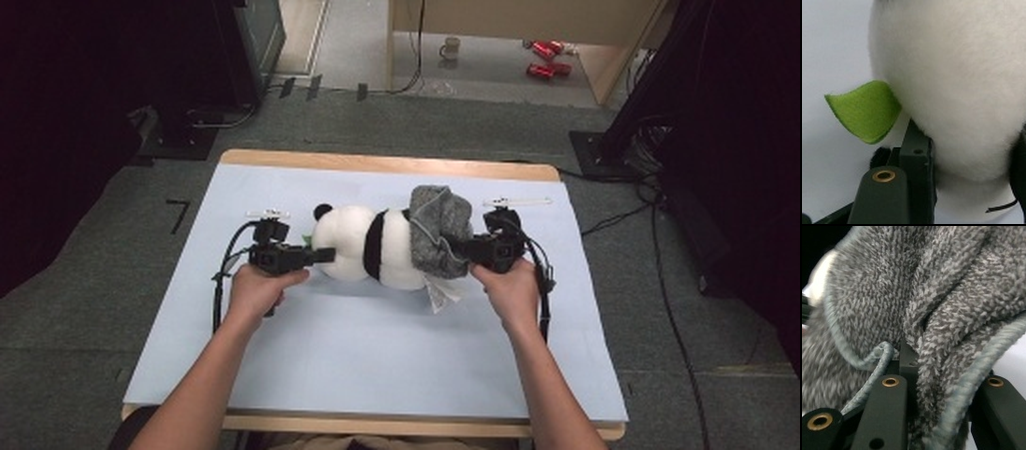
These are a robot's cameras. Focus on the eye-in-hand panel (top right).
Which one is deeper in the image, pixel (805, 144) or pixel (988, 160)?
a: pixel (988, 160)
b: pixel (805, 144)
b: pixel (805, 144)
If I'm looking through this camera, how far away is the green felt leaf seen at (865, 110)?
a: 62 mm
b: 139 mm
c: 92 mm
c: 92 mm
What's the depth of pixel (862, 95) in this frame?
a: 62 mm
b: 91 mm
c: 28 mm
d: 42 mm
b: 91 mm
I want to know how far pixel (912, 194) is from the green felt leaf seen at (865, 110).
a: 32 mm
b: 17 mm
a: 32 mm
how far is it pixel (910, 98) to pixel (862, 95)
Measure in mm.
16 mm.
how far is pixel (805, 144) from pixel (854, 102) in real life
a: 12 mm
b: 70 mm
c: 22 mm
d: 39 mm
b: 70 mm
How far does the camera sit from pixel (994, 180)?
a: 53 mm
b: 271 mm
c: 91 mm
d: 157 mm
c: 91 mm
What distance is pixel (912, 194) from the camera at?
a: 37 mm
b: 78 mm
b: 78 mm
